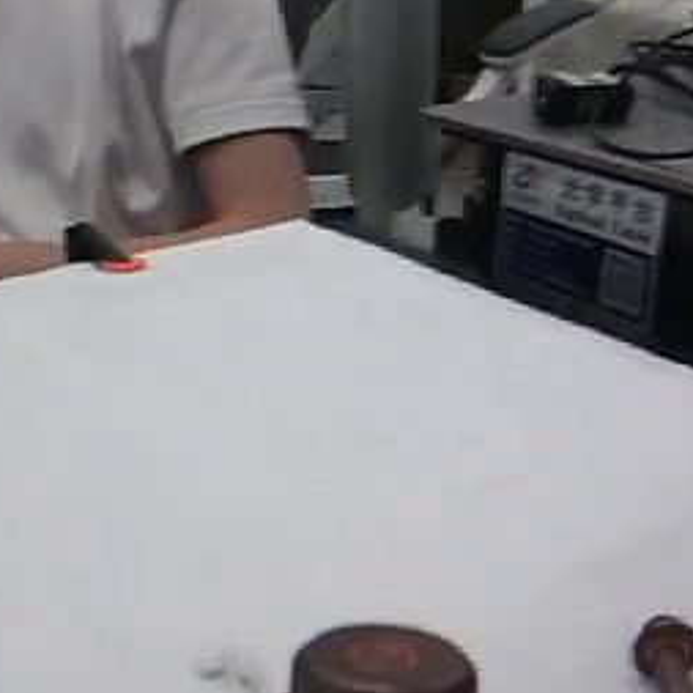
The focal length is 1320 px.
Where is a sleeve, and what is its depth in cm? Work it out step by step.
Position in the image: (228, 56)
Edge pixels: (167, 42), (281, 13)
Apparent size = √((281 − 167)² + (42 − 13)²) = 118 px
Real size ≈ 9.3 cm
Distance = focal length × real size ÷ apparent size = 1320 × 9.3 ÷ 118 = 104.0 cm
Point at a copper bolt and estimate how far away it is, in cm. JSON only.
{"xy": [666, 650], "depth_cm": 36.8}
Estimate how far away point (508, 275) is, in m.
0.759
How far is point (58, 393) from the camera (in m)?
0.559
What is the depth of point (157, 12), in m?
0.988
